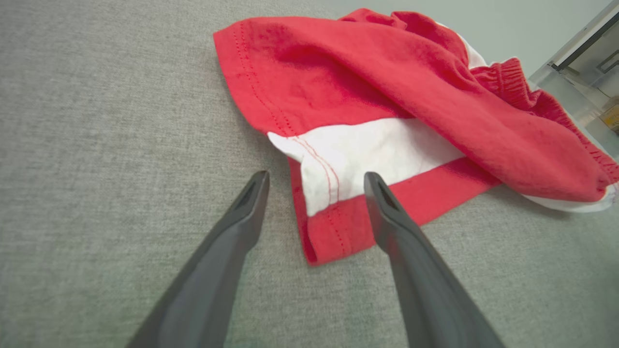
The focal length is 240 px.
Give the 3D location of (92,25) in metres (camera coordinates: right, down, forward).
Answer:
(-0.130, -0.085, 0.132)

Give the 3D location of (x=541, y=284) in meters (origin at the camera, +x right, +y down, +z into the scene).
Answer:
(0.153, 0.077, 0.146)

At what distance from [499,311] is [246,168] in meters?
0.16

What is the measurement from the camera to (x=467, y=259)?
134mm

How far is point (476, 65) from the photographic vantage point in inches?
8.18

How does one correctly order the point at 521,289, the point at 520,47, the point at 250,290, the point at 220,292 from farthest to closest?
the point at 520,47 > the point at 521,289 > the point at 250,290 > the point at 220,292

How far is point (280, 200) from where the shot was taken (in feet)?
0.37

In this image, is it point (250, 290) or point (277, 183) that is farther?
point (277, 183)

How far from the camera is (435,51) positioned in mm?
162

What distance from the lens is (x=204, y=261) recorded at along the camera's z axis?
2.49 inches

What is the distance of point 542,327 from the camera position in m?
0.13

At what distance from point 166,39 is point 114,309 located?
0.15 meters

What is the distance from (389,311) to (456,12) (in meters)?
0.86

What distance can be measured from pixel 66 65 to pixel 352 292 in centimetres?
17.9

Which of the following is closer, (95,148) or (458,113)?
(95,148)

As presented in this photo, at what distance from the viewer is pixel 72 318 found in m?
0.07

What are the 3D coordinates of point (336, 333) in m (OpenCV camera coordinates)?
(0.011, 0.067, 0.094)

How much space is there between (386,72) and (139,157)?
137mm

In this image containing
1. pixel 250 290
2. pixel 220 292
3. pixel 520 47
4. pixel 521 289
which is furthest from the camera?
pixel 520 47

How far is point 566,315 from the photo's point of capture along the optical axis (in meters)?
0.14

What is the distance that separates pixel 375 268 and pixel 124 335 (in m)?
0.10

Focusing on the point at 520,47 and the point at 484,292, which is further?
the point at 520,47

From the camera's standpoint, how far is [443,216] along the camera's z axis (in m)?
0.14
